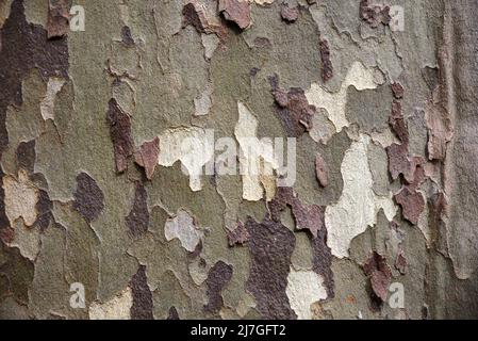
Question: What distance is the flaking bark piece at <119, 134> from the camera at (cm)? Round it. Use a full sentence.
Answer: Seen from the camera, the flaking bark piece at <119, 134> lies at a depth of 83 cm.

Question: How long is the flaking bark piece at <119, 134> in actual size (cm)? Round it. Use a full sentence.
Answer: The length of the flaking bark piece at <119, 134> is about 7 cm.

